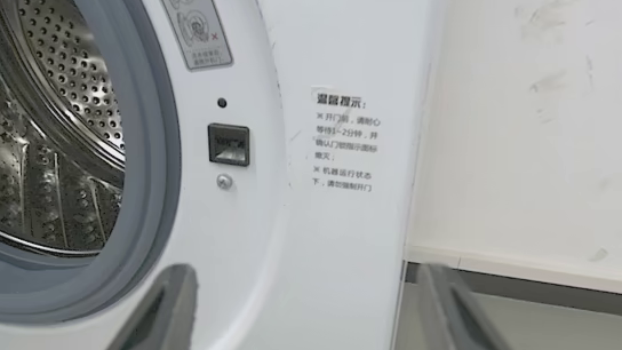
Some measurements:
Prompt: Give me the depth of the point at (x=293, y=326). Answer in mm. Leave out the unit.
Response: 323

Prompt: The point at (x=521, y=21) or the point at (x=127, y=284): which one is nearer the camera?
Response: point at (x=127, y=284)

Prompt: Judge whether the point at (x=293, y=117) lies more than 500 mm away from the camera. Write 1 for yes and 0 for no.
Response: 0

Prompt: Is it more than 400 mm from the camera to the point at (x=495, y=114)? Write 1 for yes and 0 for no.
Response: 1

